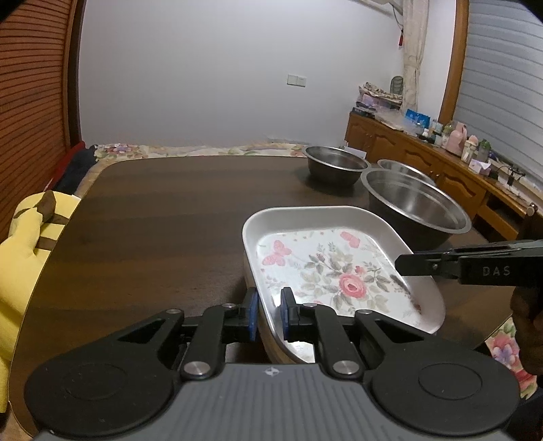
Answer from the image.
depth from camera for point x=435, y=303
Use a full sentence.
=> Seen from the camera, point x=435, y=303 lies at a depth of 16.9 centimetres.
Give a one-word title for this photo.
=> Tableware
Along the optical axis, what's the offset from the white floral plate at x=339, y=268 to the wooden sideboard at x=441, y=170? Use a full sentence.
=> Compared with the white floral plate at x=339, y=268, the wooden sideboard at x=441, y=170 is farther from the lens by 104.7 centimetres.
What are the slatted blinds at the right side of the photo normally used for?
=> They are used to control light and give privacy at a window.
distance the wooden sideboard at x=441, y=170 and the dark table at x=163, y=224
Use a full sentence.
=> The vector from the wooden sideboard at x=441, y=170 to the dark table at x=163, y=224 has a length of 155.1 centimetres.
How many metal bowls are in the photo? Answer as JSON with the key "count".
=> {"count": 3}
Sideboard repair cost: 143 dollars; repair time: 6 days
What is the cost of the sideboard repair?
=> The sideboard repair costs 143 dollars.
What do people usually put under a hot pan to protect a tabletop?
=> A trivet
